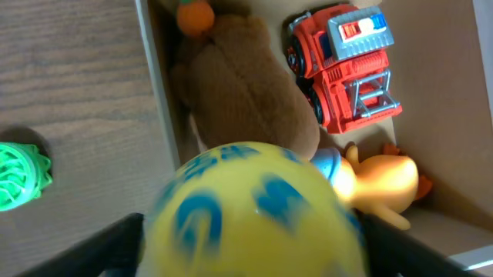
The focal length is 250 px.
1. For alignment with the yellow blue-lettered ball at column 250, row 218, how should the TCP move sideways and vertically in the tool frame?
0.1 inches to the right; 0.8 inches up
2. Give the distance from the end effector fingertips to the red toy car at column 341, row 37.
5.2 inches
